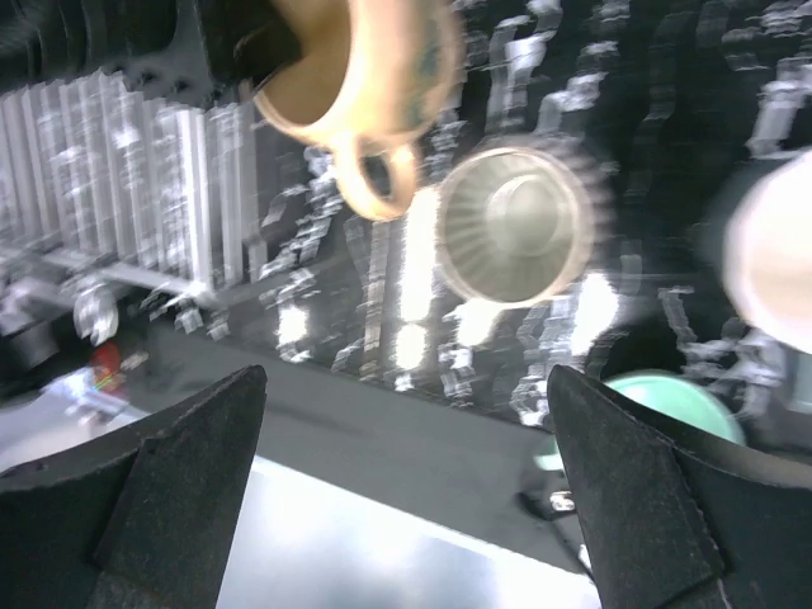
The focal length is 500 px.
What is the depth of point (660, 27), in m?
0.28
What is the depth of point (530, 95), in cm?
31.6
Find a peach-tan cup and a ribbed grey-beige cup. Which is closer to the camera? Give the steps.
Peach-tan cup: at (362, 65), depth ~ 21.3 cm
Ribbed grey-beige cup: at (514, 222), depth ~ 34.0 cm
Compare the depths: 21.3 < 34.0
Closer: peach-tan cup
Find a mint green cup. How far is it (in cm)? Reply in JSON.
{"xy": [666, 400], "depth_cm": 28.4}
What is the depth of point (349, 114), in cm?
23.0
